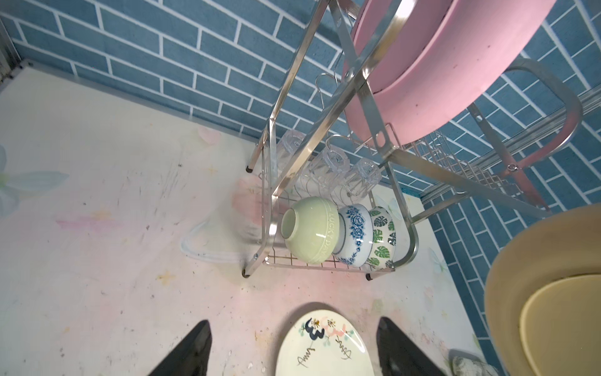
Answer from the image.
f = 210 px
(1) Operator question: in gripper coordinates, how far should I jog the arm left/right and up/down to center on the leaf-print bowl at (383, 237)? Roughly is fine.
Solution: The in-plane displacement from the gripper axis to the leaf-print bowl at (383, 237) amounts to 7 in right and 6 in down.
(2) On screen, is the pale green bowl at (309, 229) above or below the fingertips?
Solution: In the image, the pale green bowl at (309, 229) is above the fingertips.
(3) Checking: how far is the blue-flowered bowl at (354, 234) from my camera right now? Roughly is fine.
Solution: Looks like 15 in.
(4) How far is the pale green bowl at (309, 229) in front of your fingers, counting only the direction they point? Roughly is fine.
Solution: It's 9 in.
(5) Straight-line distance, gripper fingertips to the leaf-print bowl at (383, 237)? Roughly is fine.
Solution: I'd put it at 14 in.
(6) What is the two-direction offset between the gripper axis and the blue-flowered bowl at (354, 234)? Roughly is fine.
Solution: It's 4 in right and 5 in down in the gripper's frame.
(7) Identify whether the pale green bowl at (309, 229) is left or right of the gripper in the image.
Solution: Confirmed: right.
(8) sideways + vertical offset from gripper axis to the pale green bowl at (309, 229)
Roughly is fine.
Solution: Aligning the claw with the pale green bowl at (309, 229) in the gripper frame takes 1 in right and 4 in down.
